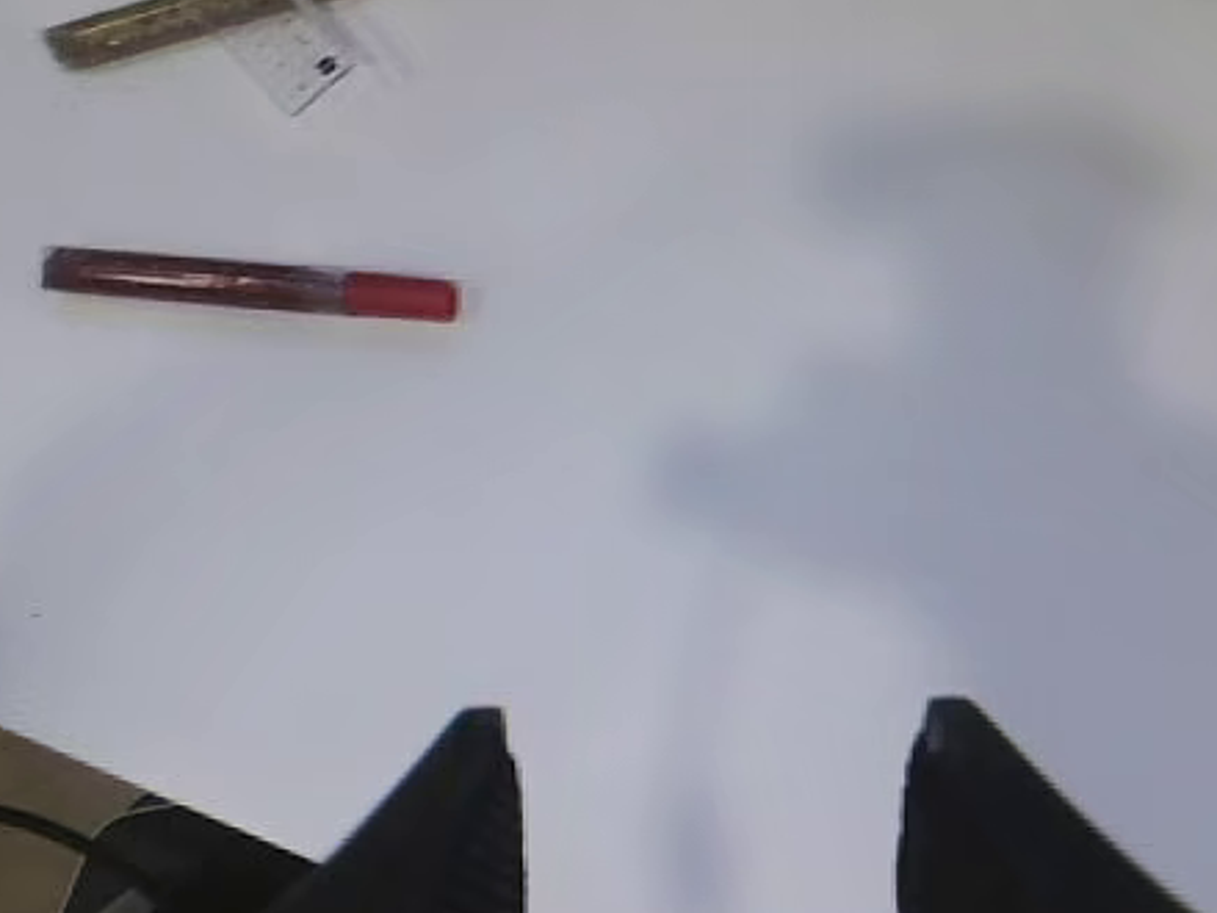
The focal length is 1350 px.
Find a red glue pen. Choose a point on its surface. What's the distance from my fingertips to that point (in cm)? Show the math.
Where the fingertips would meet: at (703, 742), depth ≈ 12.1 cm
Red glue pen: at (247, 286), depth ≈ 41.5 cm
Forward = object depth - fingertip depth = 41.5 - 12.1 = 29.4 cm
Right of the fingertips ≈ -14.2 cm
Down from the fingertips ≈ -7.8 cm
Straight-line distance = sqrt(forward^2 + right^2 + down^2) = sqrt(29.4^2 + (-14.2)^2 + (-7.8)^2) = 33.6 cm
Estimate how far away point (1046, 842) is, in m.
0.092
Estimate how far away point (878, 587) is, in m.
0.391
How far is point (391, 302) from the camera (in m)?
0.411
